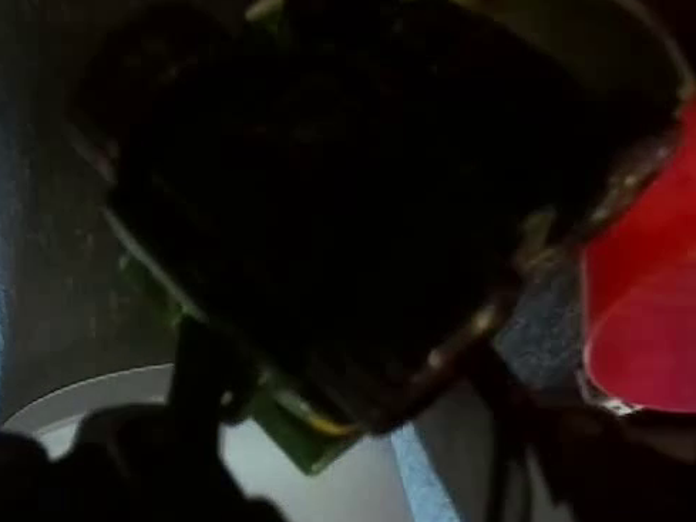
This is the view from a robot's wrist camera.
What is the depth value of pixel 460,438?
I'd estimate 16.7 cm.
Estimate, in the real 3D scene, the distance from pixel 460,438 to pixel 498,258.
Best guess: 5.1 cm.
What is the distance between pixel 20,453 and pixel 360,363, measured point to point?
Somewhere around 4.0 cm.
Estimate the distance from the camera to pixel 20,453.
It's roughly 11.4 cm from the lens.
Give me the depth of pixel 51,320.
That's 31.8 cm.
